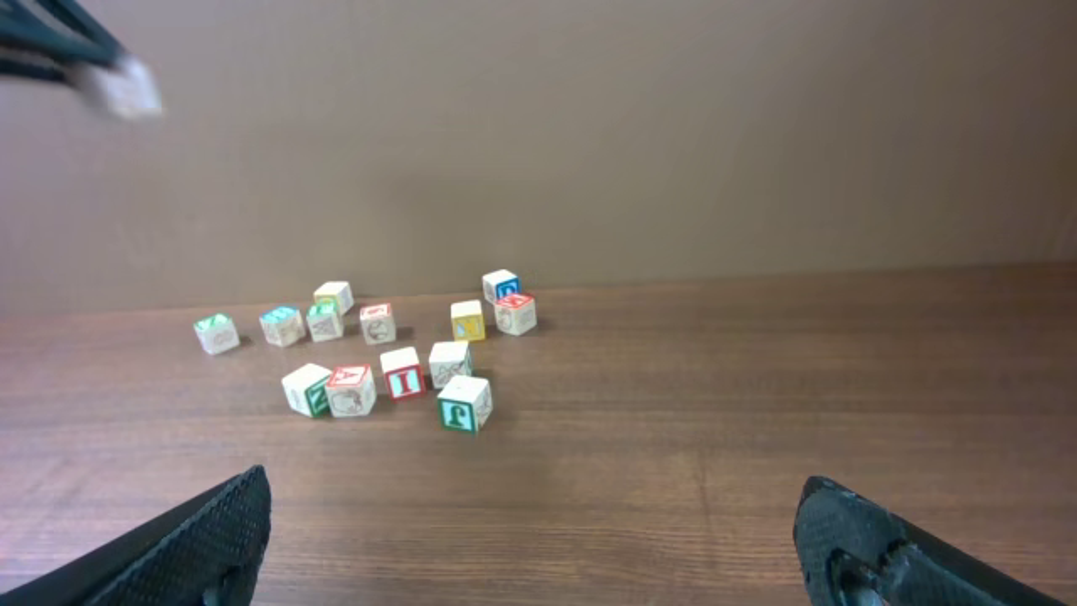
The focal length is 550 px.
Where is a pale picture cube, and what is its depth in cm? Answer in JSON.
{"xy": [465, 401], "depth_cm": 39.9}
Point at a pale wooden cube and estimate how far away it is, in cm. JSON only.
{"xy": [214, 329], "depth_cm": 55.6}
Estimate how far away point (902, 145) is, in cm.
54.5
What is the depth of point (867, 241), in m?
0.590
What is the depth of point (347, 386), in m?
0.436
